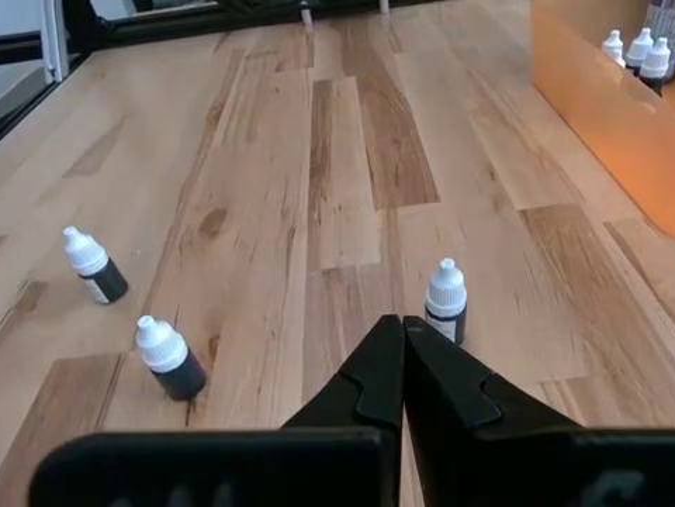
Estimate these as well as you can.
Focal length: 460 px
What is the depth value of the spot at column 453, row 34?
Somewhere near 52.3 cm.
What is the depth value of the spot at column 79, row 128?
Somewhere near 46.5 cm.
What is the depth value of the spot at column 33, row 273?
Somewhere near 30.2 cm.
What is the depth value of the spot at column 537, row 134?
Somewhere near 34.1 cm.
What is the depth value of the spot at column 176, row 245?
Somewhere near 30.2 cm.
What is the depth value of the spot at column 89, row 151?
Somewhere near 42.4 cm.
